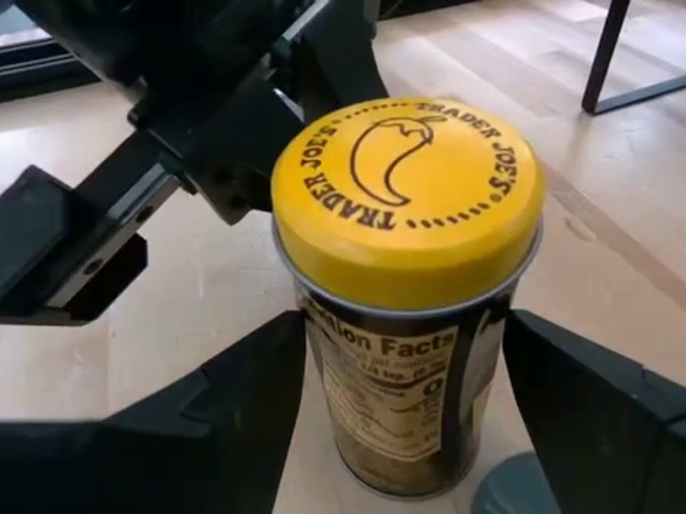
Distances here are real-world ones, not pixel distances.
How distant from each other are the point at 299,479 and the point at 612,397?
10.9 cm

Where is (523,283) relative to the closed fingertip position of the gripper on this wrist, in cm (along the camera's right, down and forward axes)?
(6.1, -0.7, 8.5)

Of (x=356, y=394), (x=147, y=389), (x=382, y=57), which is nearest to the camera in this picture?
(x=356, y=394)

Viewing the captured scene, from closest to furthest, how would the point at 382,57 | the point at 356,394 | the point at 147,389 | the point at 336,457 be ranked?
the point at 356,394 → the point at 336,457 → the point at 147,389 → the point at 382,57

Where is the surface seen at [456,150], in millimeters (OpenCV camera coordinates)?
(20, -18, 79)

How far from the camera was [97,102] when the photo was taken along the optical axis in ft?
1.179

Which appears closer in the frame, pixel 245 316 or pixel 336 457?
pixel 336 457

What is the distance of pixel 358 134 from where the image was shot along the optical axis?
0.085 meters

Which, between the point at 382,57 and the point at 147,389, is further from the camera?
the point at 382,57

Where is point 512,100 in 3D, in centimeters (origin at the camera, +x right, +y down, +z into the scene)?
(11.3, -10.5, 30.5)

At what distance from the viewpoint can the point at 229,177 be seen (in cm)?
12.1

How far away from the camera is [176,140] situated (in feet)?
0.362

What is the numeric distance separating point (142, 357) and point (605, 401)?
0.557 ft

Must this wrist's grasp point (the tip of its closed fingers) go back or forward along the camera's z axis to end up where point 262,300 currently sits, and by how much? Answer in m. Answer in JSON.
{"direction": "forward", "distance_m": 0.095}

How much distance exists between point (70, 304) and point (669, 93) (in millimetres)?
355

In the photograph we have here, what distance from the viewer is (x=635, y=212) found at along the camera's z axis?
21.8cm

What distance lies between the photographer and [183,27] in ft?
0.351

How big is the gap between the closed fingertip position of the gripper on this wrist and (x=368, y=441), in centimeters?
2.9

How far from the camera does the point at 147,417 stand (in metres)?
0.060

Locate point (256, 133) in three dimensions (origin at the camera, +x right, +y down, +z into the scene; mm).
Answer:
(-21, -30, 115)

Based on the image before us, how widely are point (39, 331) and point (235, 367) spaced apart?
17.1cm

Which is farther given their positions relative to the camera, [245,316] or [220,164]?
[245,316]

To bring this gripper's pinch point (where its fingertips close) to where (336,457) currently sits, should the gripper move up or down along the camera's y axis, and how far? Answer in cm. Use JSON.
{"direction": "down", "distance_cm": 4.7}

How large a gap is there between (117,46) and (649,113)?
0.299 metres

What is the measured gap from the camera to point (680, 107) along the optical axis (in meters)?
0.281

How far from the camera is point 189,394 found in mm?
66
